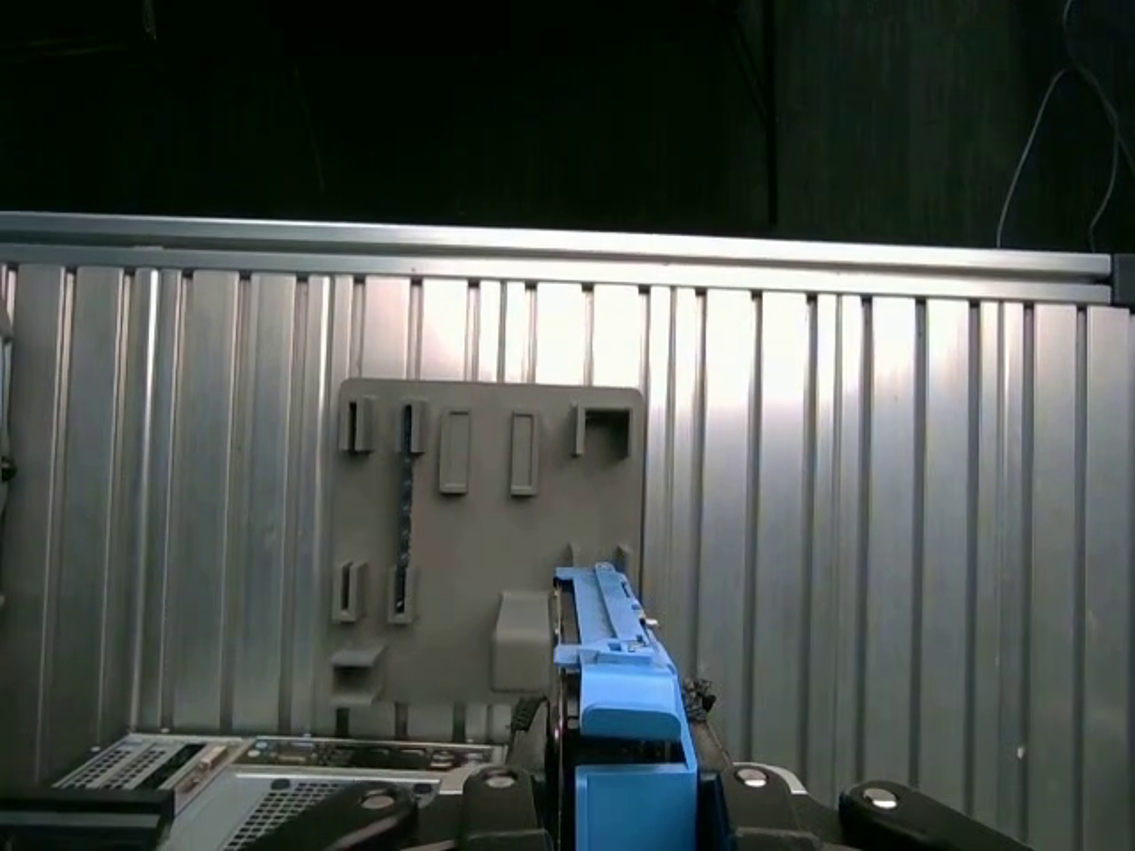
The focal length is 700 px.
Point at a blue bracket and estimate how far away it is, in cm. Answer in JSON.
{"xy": [632, 807], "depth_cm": 11.4}
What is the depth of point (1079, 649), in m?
0.50
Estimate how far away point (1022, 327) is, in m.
0.50
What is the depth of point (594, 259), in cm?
48.9
